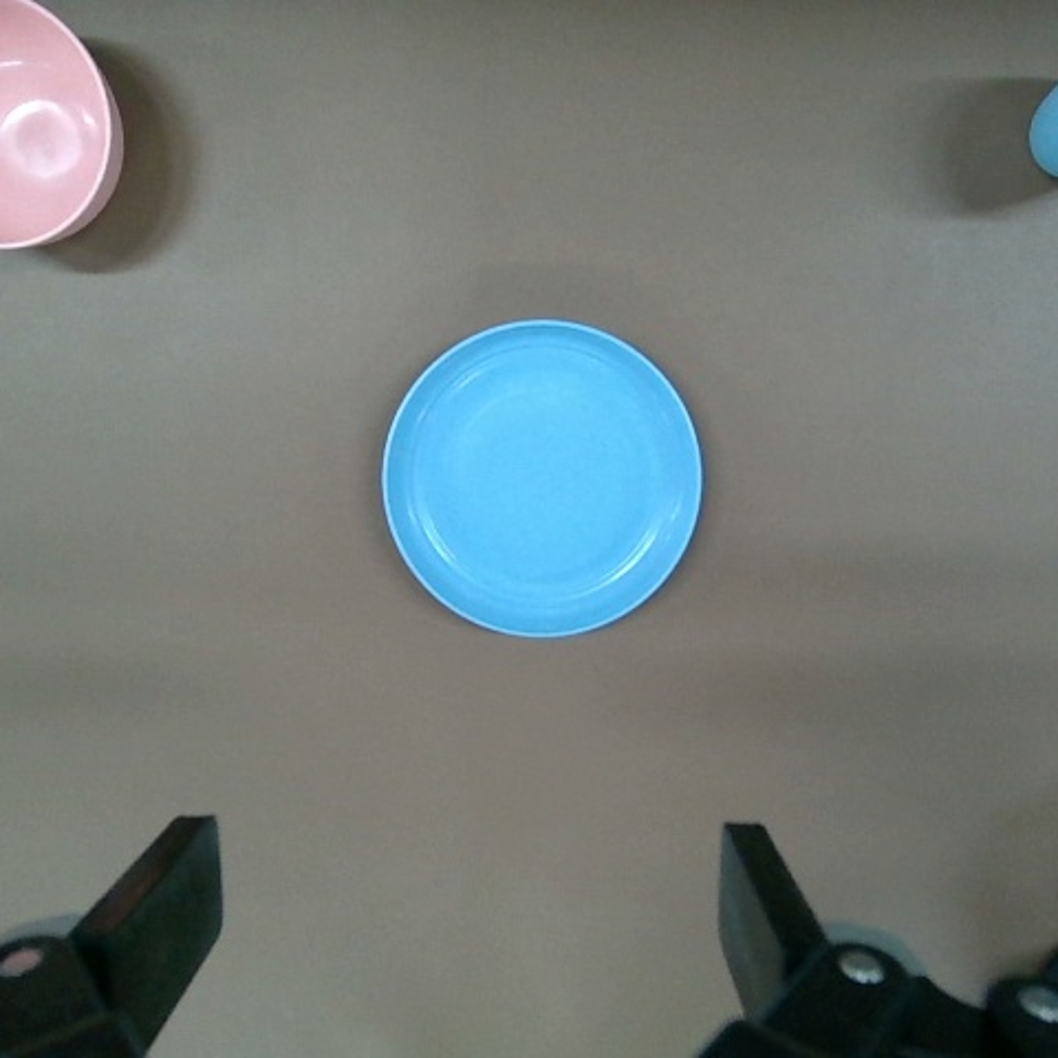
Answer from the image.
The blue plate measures 201 mm across.
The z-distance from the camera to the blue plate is 549 mm.
